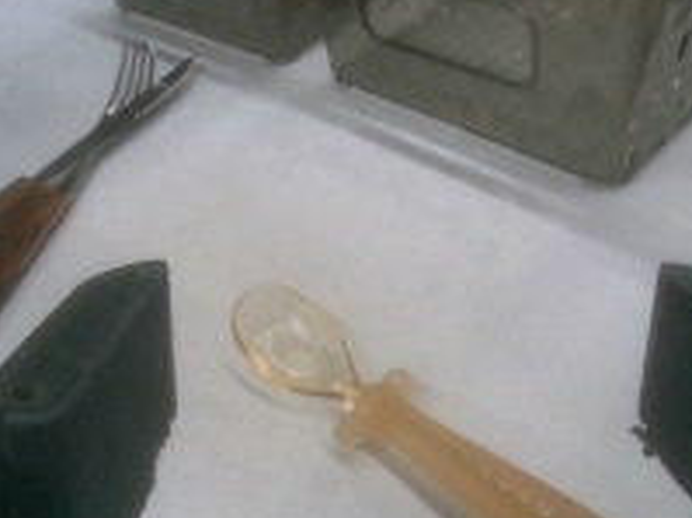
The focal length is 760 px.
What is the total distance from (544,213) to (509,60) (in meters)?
0.06

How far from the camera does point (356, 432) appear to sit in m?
0.21

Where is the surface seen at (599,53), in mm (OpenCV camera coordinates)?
(80, -65, 238)

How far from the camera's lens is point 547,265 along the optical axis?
0.817ft

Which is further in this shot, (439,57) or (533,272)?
(439,57)

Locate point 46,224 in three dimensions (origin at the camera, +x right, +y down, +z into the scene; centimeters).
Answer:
(-11.8, -1.4, 29.7)

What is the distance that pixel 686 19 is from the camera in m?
0.25

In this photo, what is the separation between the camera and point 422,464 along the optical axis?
0.642 feet

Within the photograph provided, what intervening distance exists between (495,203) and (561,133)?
34mm

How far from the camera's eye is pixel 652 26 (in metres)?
0.23

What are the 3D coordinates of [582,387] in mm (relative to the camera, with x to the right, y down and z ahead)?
(67, 36, 214)

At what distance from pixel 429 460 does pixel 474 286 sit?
7.1cm

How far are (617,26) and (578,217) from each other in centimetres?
6.6

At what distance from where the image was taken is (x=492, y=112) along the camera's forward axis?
0.946ft

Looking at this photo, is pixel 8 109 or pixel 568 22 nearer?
pixel 568 22

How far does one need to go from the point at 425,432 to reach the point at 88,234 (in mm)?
168

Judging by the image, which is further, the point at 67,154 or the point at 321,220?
the point at 67,154

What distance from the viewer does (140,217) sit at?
30.3 centimetres

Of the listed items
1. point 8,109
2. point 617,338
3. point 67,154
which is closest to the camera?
point 617,338

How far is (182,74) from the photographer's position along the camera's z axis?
0.37 m

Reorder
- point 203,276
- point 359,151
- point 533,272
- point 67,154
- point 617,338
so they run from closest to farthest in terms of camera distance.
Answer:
point 617,338 → point 533,272 → point 203,276 → point 359,151 → point 67,154

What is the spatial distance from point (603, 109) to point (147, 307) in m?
0.20

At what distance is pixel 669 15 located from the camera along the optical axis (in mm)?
237
